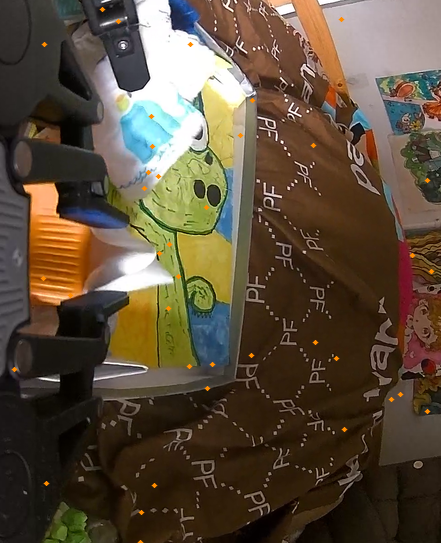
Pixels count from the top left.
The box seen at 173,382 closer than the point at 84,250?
nope

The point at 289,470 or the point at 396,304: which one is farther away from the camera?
the point at 396,304

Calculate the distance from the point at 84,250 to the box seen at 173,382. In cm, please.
14.7 centimetres

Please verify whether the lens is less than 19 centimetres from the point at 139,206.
nope

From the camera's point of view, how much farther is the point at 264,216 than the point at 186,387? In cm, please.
12.8 centimetres

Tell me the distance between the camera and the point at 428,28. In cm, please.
86.5 centimetres

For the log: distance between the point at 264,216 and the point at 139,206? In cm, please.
17.5 centimetres

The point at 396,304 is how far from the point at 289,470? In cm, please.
33.0 centimetres

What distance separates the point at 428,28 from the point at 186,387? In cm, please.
146.5 centimetres

